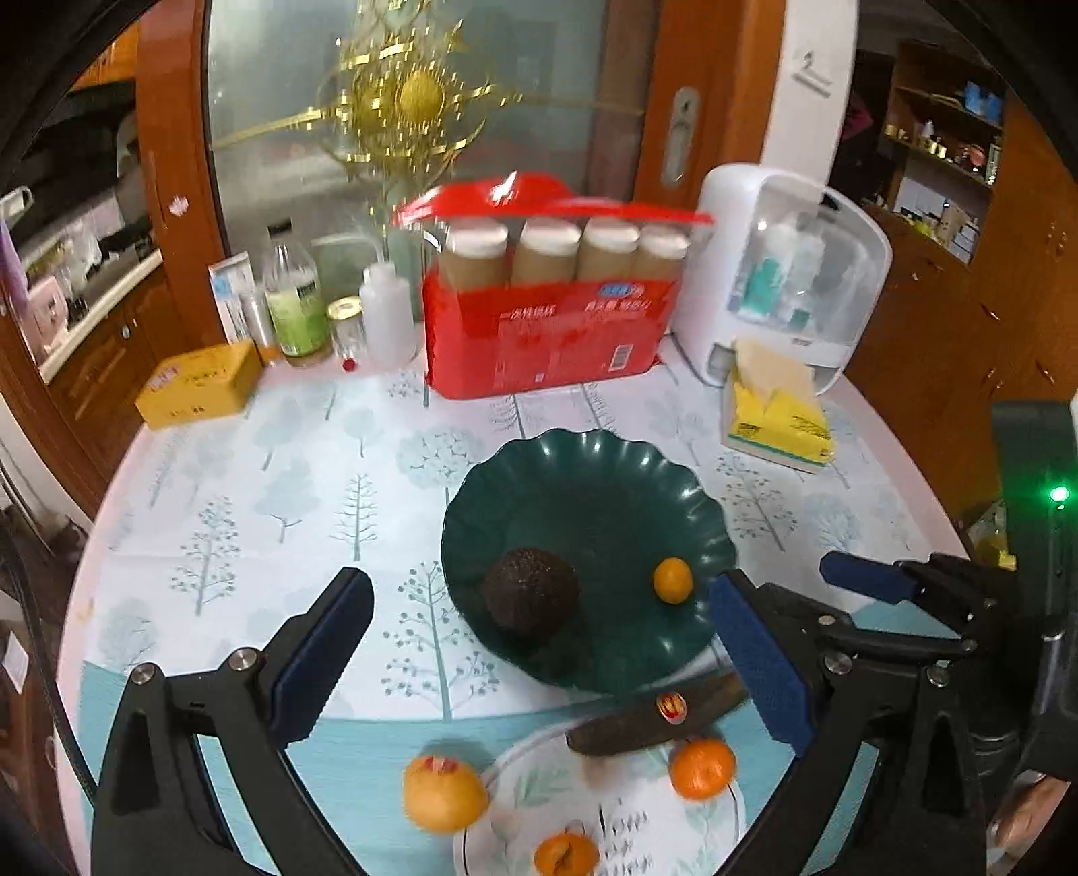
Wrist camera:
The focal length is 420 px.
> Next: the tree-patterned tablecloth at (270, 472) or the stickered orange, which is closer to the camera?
stickered orange
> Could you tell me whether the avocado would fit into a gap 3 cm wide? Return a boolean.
False
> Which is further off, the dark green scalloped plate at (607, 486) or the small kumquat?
dark green scalloped plate
